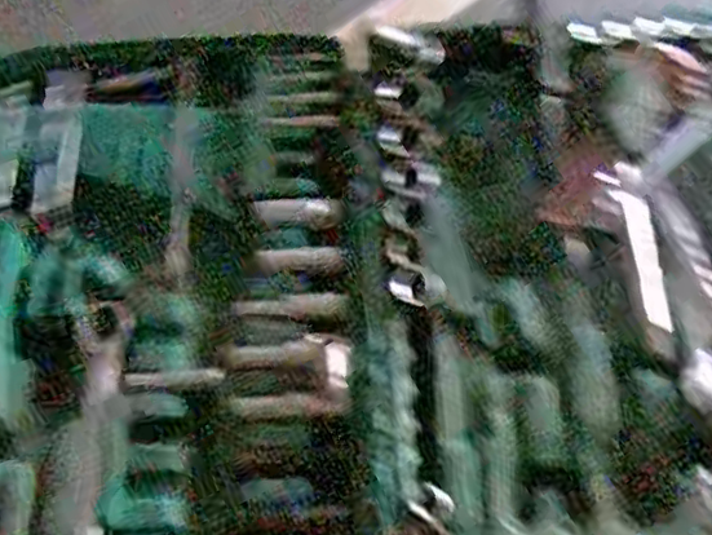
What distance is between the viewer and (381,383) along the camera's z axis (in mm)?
515

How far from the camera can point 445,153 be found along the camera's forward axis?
1.825 feet

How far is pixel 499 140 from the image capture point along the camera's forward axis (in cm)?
55.2

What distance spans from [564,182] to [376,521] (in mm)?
259

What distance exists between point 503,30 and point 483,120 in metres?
0.075

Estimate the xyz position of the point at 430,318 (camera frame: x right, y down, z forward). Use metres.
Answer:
(0.051, 0.035, 0.525)

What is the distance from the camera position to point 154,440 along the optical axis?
20.24 inches

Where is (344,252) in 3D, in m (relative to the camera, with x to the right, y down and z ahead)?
(-0.008, -0.011, 0.546)

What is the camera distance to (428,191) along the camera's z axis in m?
0.550

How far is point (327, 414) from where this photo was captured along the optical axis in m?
0.510

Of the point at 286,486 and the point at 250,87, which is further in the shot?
the point at 250,87

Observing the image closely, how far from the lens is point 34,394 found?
528mm

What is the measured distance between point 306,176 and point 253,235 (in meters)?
0.059

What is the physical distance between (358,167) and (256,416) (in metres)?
0.191

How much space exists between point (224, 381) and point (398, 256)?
5.74 inches

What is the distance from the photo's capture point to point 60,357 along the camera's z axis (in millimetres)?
535

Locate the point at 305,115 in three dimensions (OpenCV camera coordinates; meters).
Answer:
(-0.038, -0.115, 0.586)

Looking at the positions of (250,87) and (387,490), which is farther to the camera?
(250,87)

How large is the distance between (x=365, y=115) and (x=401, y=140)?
0.123 feet

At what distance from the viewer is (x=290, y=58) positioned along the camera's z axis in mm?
589

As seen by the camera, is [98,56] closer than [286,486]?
No
